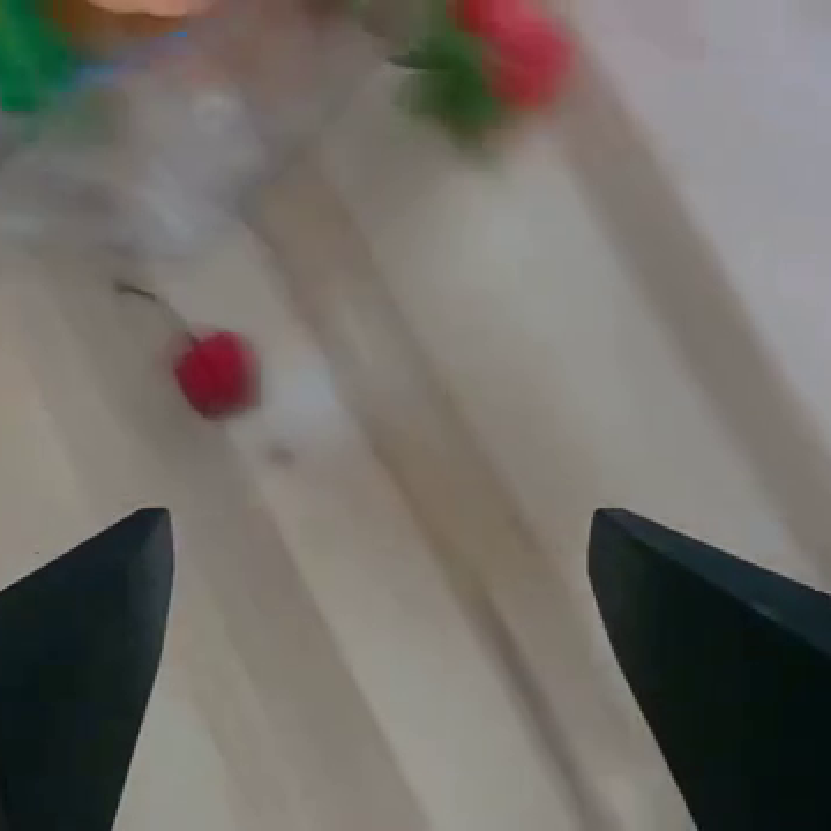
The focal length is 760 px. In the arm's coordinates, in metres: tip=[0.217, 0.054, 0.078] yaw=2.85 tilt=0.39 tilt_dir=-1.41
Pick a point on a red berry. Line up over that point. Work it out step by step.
Red berry: at (213, 372)
Going straight down, the gripper lands at: (432, 481)
Error right in the image ≈ -0.054 m
Error up in the image ≈ 0.028 m
Image right, in the arm's axes = (cos(yaw), sin(yaw)) = (cos(2.85), sin(2.85)) = (-0.958, 0.287)
Image up, in the arm's axes = (-sin(yaw), cos(yaw)) = (-0.287, -0.958)
Move = error right * image right + error up * image up = -0.054 * (-0.958, 0.287) + 0.028 * (-0.287, -0.958) = (0.044, -0.042) m
New position = tip + move = (0.217, 0.054) + (0.044, -0.042) = (0.261, 0.012) m
Length of the move = sqrt(0.044^2 + (-0.042)^2) = 0.061 m
Lined up before moving (within 0.02 m)? 0.061 >= 0.02, so no
